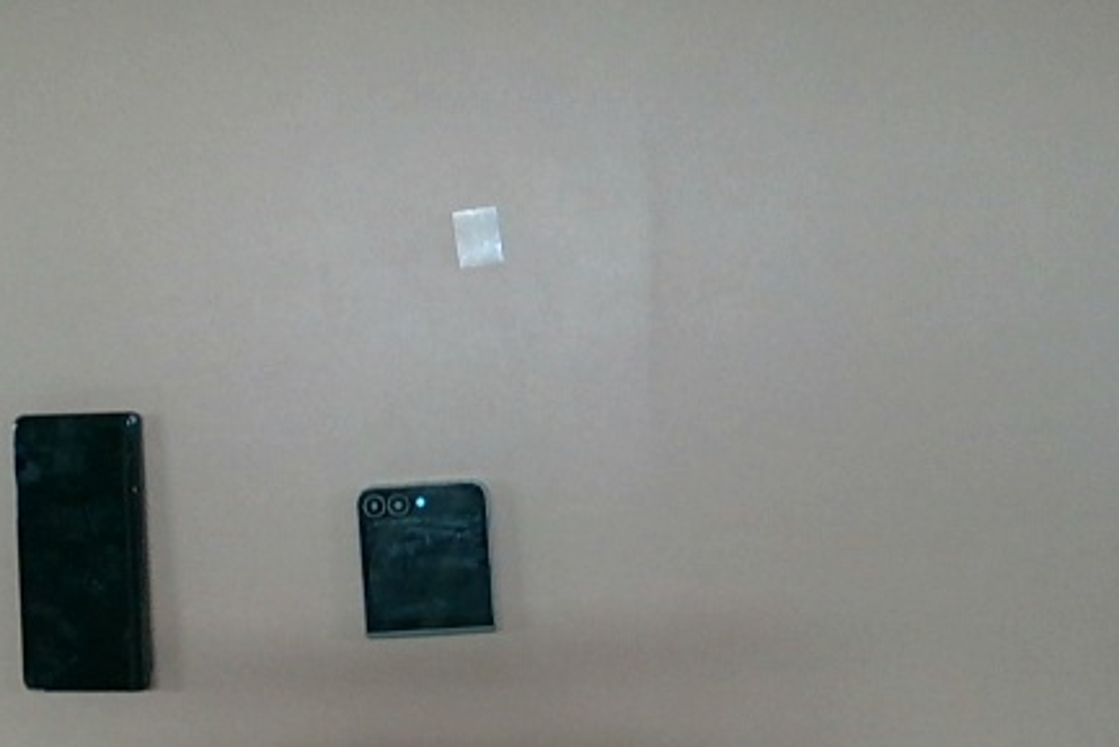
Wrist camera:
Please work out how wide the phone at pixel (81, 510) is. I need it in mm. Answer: roughly 74 mm
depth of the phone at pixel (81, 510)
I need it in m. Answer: Roughly 0.556 m.
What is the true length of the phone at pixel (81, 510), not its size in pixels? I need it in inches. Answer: Approximately 6.0 in.
